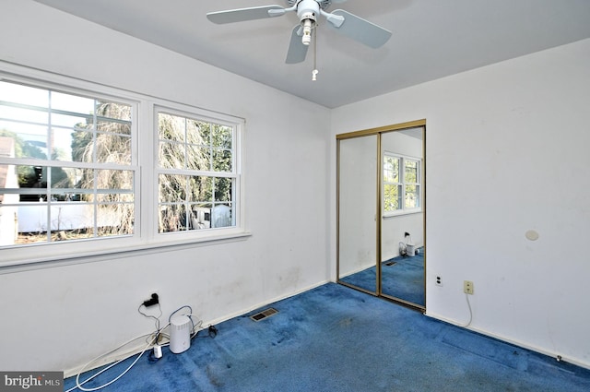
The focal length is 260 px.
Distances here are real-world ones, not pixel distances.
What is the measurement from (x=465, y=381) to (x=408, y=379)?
402 mm

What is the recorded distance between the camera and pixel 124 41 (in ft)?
6.98

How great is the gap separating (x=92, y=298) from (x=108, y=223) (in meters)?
0.57

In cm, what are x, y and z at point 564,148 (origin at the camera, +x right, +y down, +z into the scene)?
(224, -40, 219)

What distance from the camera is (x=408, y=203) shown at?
3295 millimetres

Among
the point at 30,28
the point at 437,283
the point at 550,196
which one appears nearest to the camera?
the point at 30,28

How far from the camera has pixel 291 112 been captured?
3404mm

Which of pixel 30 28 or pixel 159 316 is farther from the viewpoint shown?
pixel 159 316

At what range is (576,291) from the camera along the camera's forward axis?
2139 millimetres

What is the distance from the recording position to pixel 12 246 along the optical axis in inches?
69.6

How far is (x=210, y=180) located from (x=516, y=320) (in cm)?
319

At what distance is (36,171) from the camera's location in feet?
6.14

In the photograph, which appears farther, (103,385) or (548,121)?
(548,121)

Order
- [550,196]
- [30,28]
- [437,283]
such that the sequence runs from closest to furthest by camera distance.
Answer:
1. [30,28]
2. [550,196]
3. [437,283]

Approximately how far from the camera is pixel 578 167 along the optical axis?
2.13 metres

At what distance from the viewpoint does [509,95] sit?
2.43 metres

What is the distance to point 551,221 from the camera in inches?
88.3

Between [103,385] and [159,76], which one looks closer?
[103,385]

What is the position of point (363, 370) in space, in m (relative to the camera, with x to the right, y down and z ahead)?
(0.53, 1.33, 2.02)

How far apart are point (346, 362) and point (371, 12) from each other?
2.61 metres

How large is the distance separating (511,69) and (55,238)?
4.06 metres

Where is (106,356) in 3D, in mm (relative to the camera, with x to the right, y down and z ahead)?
(-1472, 1252, 2057)

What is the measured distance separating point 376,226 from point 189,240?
225 centimetres
